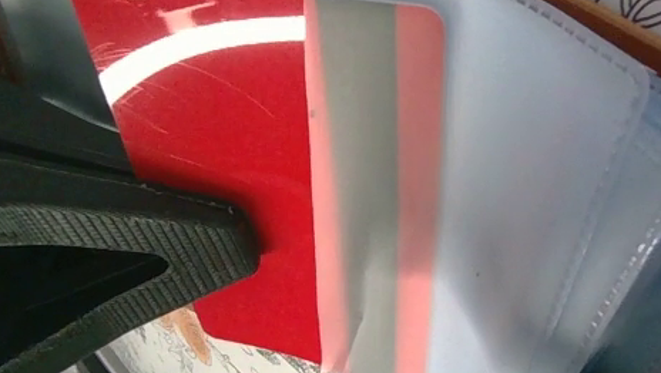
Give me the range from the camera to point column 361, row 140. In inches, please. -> 3.8 inches
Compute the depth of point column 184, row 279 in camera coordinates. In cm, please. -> 11.9 centimeters
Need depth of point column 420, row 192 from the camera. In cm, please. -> 9.7 centimeters
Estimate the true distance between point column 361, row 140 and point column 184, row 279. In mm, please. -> 46 millimeters
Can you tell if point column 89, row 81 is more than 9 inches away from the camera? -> No
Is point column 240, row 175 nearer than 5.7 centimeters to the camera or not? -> No
